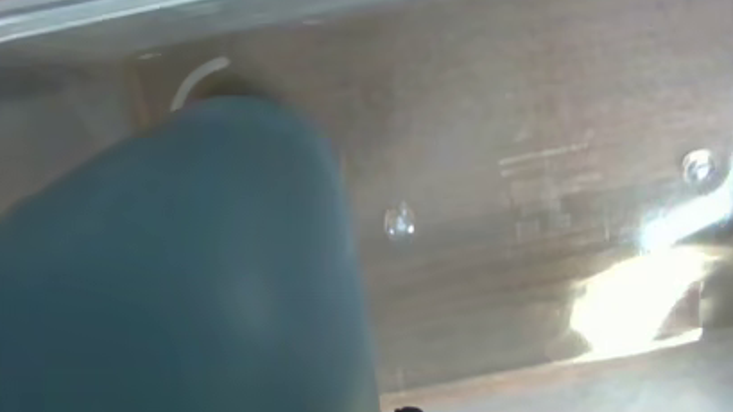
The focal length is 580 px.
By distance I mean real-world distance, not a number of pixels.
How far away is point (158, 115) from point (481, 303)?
0.14m

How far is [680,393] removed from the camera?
0.23 m

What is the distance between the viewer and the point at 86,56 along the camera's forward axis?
0.20 meters

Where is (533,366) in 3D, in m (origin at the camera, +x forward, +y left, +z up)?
(0.248, -0.073, -0.070)

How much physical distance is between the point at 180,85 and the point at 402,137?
0.08m

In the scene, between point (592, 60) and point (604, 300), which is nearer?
point (592, 60)

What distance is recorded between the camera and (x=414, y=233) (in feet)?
0.75

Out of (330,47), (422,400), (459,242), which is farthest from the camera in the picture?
(422,400)

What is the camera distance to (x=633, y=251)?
9.15 inches

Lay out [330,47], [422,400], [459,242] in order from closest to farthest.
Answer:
[330,47] → [459,242] → [422,400]

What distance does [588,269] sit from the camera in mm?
234

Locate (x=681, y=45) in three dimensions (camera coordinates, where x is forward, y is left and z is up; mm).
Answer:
(209, -115, 58)

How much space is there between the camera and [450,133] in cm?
21.6

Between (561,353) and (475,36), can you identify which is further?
(561,353)

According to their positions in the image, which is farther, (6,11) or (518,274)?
(518,274)

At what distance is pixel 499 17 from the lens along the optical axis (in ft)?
0.67

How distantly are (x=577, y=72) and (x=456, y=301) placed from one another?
100mm

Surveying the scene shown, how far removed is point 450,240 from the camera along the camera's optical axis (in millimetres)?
229

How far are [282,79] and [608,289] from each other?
155mm

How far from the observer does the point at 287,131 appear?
0.21 meters

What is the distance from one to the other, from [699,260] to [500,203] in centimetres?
9.0

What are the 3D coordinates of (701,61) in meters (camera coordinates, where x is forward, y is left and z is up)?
(0.211, -0.124, 0.053)

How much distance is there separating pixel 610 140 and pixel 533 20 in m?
0.06
